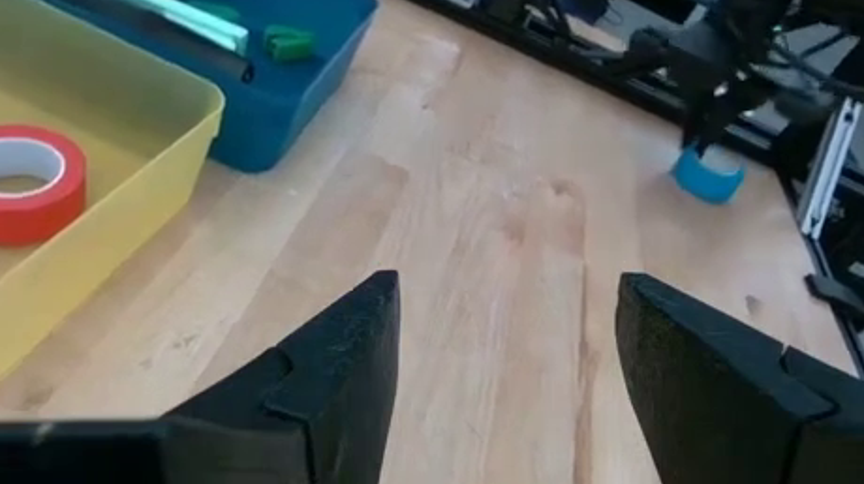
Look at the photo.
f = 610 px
Which side edge of the frame is the orange tape roll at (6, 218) closest to: left or right?
(a) right
(b) left
b
If this photo were cropped to just its left half, would most of the orange tape roll survive the crop?
(a) yes
(b) no
a
